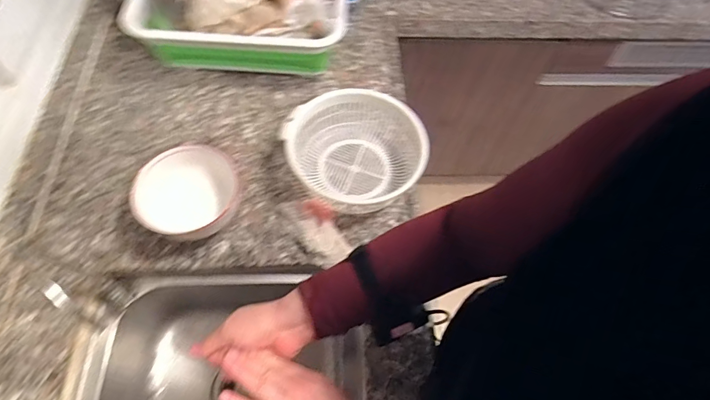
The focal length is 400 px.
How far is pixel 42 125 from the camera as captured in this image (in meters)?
0.63

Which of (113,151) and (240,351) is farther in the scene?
(113,151)

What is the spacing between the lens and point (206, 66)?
73.0cm

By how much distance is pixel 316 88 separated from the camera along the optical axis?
0.75 metres

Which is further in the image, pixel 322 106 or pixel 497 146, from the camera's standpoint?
pixel 497 146

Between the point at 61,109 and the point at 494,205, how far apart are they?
2.342 ft

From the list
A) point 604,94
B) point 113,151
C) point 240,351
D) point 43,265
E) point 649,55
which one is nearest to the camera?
point 240,351

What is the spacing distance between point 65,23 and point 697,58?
1428 millimetres

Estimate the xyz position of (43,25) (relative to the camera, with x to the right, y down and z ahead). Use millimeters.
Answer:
(-507, -284, 655)

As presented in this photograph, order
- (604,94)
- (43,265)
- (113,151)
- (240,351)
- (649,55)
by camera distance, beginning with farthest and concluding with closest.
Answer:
1. (604,94)
2. (649,55)
3. (113,151)
4. (43,265)
5. (240,351)

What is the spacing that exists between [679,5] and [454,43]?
55.3 centimetres

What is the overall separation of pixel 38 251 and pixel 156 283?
0.16 m

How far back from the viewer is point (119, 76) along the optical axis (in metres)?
0.74

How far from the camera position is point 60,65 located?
68.4 centimetres

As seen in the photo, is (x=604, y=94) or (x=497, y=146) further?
(x=497, y=146)

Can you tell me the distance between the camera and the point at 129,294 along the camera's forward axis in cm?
55.9

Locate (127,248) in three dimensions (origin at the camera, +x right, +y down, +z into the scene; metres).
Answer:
(-0.332, 0.071, 0.588)

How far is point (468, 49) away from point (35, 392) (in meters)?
1.01

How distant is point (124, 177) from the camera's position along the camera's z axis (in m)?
0.64

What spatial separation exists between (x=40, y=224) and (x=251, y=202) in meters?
0.31

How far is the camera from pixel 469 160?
142.2cm

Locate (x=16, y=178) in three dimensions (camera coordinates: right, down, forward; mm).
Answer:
(-489, -31, 581)

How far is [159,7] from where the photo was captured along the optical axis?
68.7 cm
